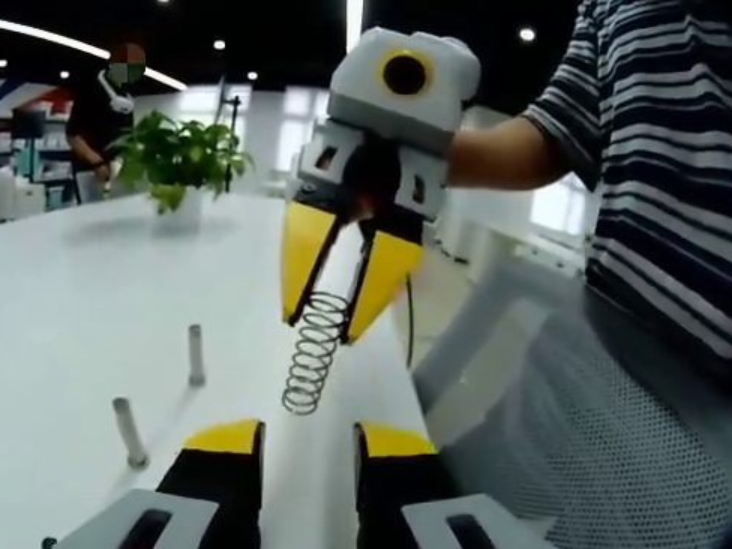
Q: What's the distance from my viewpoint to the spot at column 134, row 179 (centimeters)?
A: 65.4
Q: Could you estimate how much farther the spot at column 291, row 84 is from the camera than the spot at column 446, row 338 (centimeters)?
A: 373.7
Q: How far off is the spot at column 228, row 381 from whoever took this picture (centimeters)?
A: 26.0
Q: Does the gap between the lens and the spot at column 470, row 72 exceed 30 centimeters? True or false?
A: false
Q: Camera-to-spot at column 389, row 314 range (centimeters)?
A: 48.3
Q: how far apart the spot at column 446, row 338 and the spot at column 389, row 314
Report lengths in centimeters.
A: 16.0
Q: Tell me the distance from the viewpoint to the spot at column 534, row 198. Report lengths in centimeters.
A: 376.4
